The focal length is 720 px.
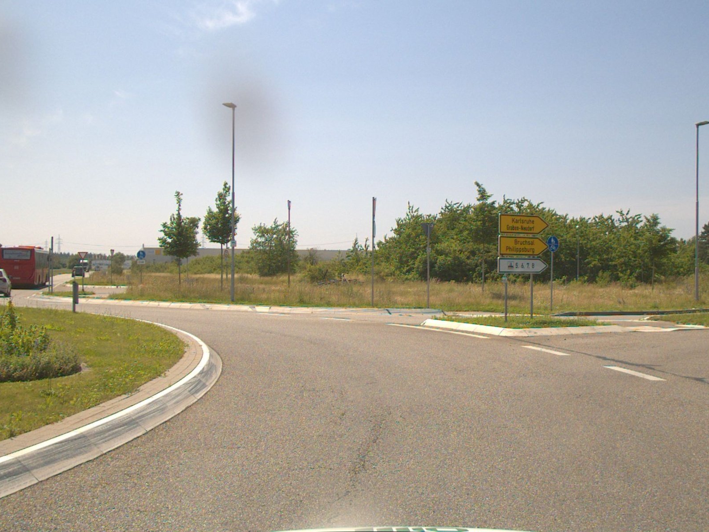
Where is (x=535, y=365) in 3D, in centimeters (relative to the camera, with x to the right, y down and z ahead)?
(297, 156, 1166)

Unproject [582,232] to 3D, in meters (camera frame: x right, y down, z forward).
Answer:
(22.30, -3.17, 69.30)

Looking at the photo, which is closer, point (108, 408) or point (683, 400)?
point (108, 408)

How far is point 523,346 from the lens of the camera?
14294 mm

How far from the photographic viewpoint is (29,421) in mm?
6151

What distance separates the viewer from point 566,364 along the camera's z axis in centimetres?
1179

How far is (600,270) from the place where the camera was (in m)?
68.1

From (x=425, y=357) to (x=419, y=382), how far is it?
2731mm

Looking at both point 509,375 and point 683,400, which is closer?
point 683,400

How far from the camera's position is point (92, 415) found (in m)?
6.47

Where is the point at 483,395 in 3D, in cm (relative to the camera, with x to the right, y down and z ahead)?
(158, 151, 871)

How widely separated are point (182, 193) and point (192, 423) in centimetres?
3797

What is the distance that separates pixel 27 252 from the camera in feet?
176

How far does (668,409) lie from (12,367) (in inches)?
286

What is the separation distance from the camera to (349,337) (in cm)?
1568

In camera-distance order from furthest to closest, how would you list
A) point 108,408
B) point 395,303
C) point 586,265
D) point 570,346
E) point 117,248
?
point 586,265 > point 117,248 > point 395,303 > point 570,346 > point 108,408

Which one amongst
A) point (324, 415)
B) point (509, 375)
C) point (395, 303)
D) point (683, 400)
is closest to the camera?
point (324, 415)

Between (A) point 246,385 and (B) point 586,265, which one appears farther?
(B) point 586,265

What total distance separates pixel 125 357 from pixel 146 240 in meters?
42.2

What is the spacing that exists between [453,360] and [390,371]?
185 centimetres

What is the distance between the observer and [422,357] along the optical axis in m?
12.3

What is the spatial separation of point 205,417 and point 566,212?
65281mm

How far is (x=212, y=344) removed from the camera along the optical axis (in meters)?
13.6
